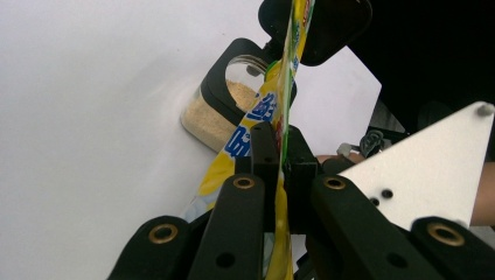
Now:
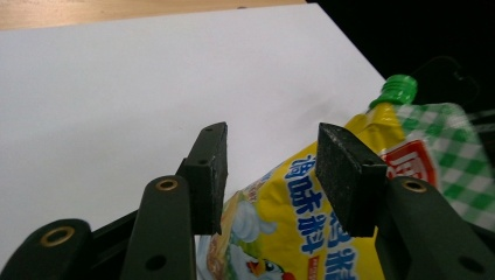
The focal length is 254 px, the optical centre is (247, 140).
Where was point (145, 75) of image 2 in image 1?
out of view
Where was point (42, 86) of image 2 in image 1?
out of view
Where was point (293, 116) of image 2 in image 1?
[101, 97]
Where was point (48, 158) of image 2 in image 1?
out of view
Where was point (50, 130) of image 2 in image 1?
out of view
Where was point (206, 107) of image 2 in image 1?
out of view
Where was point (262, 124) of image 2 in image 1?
[24, 138]
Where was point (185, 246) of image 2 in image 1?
on the gripper
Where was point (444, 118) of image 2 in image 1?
moved
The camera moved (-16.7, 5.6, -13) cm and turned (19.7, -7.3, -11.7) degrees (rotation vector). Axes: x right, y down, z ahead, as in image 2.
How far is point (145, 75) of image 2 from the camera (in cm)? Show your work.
Same point in image 1: out of view, so can't triangulate
Depth ≈ 28.7 cm
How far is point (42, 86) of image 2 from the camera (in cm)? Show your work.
Same point in image 1: out of view, so can't triangulate
Depth ≈ 22.8 cm
